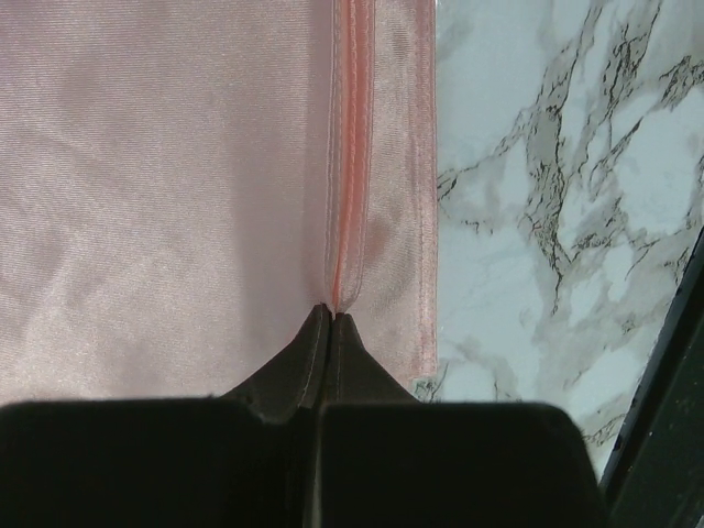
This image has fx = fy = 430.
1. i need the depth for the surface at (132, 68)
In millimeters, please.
The surface at (132, 68) sits about 130 millimeters away.
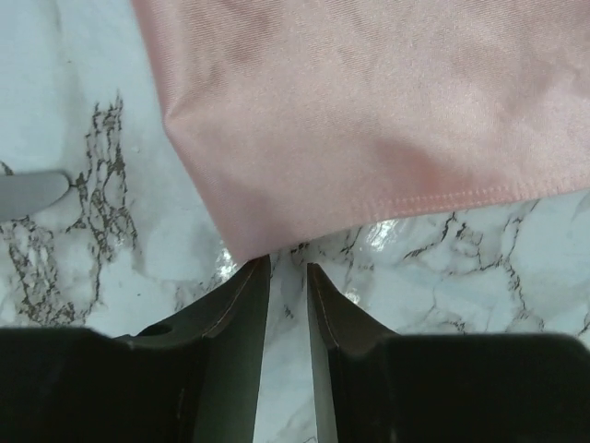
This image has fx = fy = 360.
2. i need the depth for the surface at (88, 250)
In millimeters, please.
The surface at (88, 250) sits about 158 millimeters away.
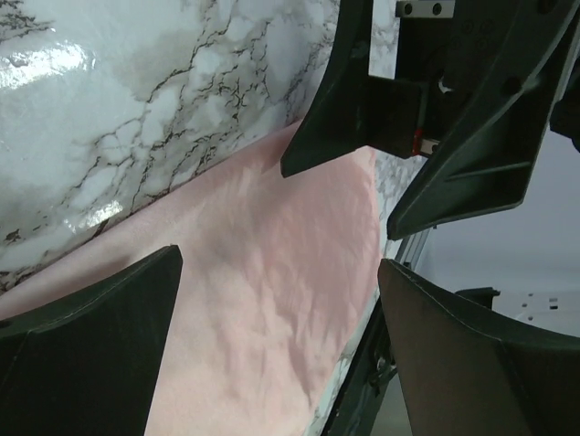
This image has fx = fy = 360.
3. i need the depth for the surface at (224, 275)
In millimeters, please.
The surface at (224, 275) sits about 219 millimeters away.
